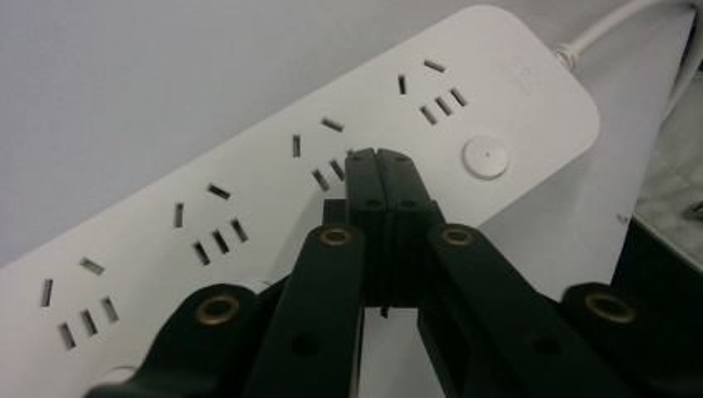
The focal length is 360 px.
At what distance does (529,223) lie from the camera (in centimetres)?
14.3

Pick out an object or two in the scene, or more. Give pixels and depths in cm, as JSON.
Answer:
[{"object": "button", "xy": [484, 158], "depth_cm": 11.5}, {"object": "power strip", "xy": [274, 174], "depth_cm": 11.4}]

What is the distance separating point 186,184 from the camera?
0.11 meters

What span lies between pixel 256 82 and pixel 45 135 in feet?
0.30

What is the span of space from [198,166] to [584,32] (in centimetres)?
15.6

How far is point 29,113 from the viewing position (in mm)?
153

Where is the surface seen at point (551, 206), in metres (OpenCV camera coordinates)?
(0.081, 0.003, 0.145)

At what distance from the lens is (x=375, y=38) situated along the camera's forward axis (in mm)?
166

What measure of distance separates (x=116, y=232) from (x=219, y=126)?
62 mm

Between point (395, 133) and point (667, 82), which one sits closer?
point (395, 133)

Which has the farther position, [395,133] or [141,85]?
[141,85]

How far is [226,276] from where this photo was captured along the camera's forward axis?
10.6 cm

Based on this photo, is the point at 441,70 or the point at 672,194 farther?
the point at 672,194

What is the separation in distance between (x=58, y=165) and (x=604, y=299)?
0.615 ft

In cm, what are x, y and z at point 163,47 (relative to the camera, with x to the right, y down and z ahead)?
(-8.6, -7.0, 16.3)

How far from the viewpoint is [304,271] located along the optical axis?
0.215 feet

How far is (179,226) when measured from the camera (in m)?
0.11

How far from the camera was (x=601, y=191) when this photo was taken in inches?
5.81
